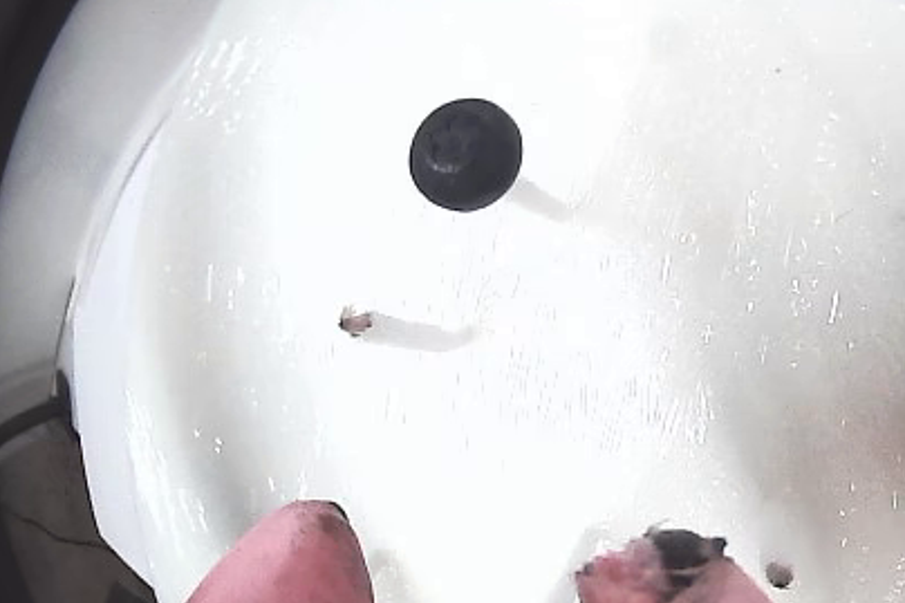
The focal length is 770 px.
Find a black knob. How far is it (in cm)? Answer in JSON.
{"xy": [467, 142], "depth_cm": 15.6}
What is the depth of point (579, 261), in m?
0.154
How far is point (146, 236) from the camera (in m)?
0.157
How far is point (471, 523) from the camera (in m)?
0.154
